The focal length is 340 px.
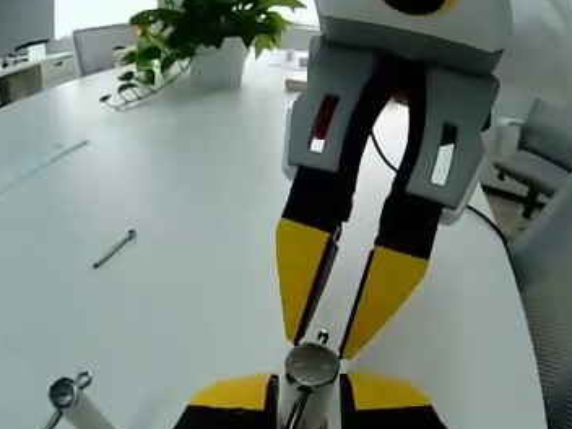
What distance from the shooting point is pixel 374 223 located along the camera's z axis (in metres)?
0.32

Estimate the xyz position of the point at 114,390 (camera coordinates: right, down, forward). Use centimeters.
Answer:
(-9.6, 9.6, 15.5)

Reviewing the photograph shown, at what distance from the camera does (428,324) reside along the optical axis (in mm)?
214

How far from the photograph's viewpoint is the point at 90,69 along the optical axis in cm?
129.4

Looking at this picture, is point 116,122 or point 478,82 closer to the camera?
point 478,82

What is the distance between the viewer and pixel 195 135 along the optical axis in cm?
48.8

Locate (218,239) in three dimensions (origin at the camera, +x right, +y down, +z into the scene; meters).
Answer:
(-0.056, 0.021, 0.282)

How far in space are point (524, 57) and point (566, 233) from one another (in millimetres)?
178

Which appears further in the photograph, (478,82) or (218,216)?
(218,216)

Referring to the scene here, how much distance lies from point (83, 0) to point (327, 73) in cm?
405.1

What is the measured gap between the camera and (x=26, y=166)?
1.262 ft

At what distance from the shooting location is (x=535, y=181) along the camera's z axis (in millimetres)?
1319

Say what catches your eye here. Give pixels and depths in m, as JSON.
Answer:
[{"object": "gripped cotter pin", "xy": [329, 264], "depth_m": 0.134}]

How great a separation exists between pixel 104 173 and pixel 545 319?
0.48 metres

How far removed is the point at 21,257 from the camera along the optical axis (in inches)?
9.23

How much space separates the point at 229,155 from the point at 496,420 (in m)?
0.40

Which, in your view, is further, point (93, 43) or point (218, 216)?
point (93, 43)

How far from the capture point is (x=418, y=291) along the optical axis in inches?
9.54
